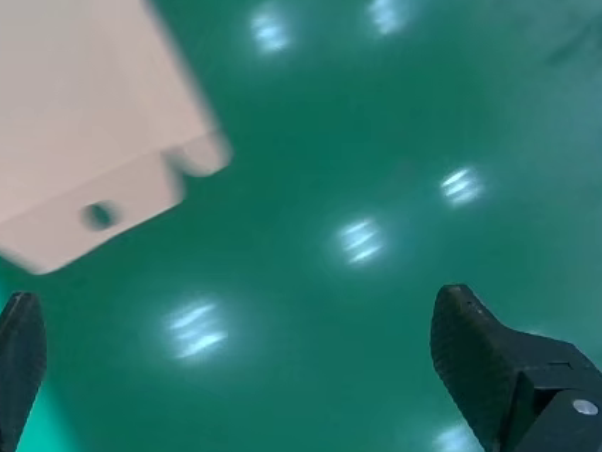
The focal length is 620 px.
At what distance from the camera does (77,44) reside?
0.437 metres

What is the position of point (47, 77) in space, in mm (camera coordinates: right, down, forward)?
(-175, -103, 413)

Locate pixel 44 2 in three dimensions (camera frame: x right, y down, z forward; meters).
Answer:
(-0.182, -0.159, 0.426)

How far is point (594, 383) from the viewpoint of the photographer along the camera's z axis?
0.379ft

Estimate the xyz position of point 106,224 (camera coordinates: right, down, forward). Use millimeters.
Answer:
(-139, -1, 428)

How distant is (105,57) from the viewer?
1.482 ft

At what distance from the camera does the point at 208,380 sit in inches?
21.57

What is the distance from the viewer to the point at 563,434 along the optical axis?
9.7 centimetres

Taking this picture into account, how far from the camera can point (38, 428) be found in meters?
0.421

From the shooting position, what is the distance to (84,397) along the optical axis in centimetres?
45.4

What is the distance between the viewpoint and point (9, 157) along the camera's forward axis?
1.254 ft

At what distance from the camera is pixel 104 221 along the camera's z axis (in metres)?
0.426
